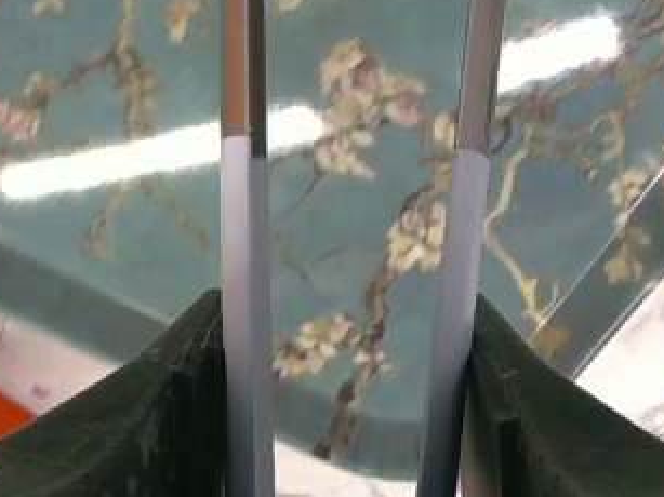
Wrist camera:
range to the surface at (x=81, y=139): 24 cm
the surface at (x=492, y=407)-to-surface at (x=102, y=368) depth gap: 20 cm
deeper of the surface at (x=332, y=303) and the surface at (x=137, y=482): the surface at (x=332, y=303)
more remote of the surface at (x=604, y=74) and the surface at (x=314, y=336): the surface at (x=314, y=336)
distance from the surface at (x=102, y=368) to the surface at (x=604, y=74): 18 cm
